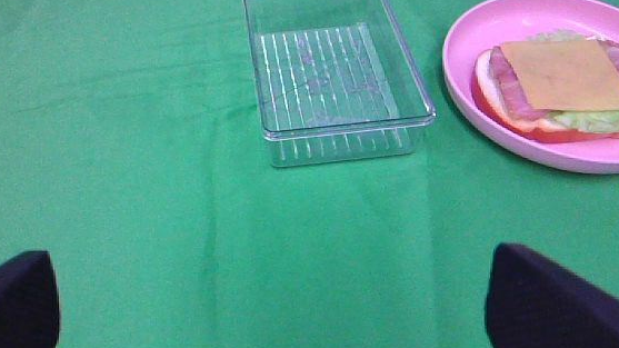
distance from fingertips to the bread slice?
Roughly 38.7 cm.
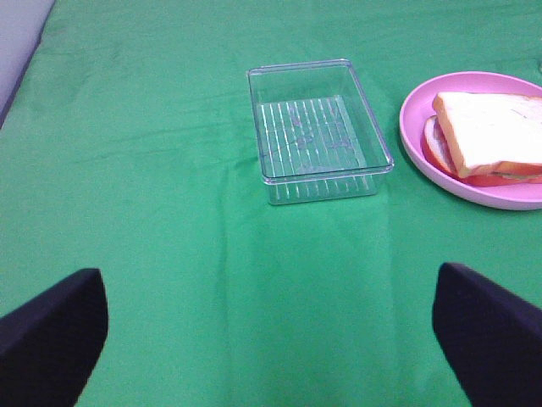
distance from fingertips to the bread slice at column 492, row 131?
Roughly 44.5 cm.
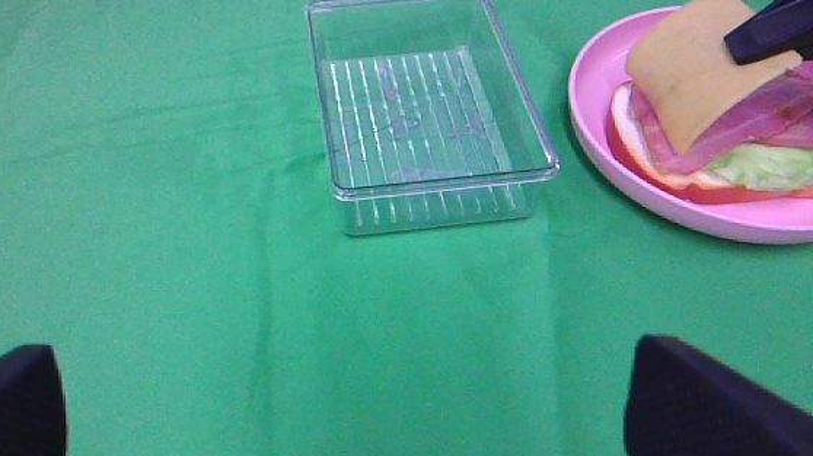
distance from fingertips to the plate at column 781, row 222?
Roughly 41.3 cm.
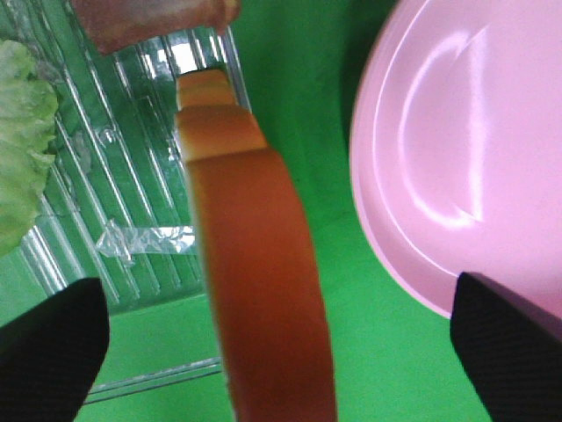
distance from fingertips to the lettuce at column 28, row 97?
Roughly 14.4 cm.
